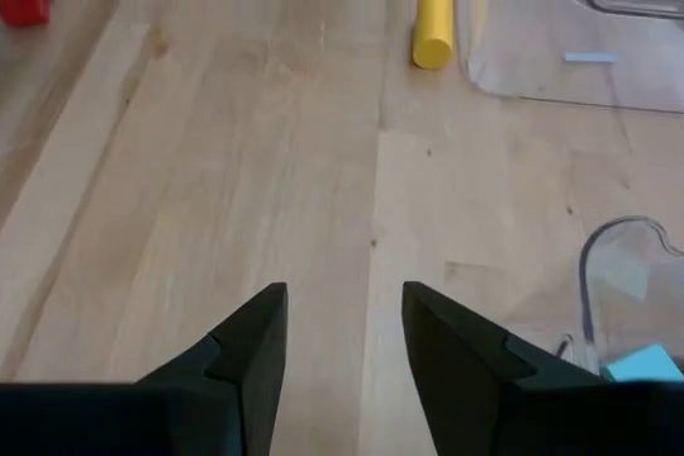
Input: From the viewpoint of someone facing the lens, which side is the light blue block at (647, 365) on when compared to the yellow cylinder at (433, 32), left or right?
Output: left
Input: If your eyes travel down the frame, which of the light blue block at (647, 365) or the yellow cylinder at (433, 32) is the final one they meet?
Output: the light blue block
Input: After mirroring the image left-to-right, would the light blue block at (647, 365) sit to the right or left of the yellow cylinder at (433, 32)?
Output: left
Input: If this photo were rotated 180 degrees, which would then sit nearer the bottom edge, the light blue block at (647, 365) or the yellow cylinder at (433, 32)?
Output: the yellow cylinder
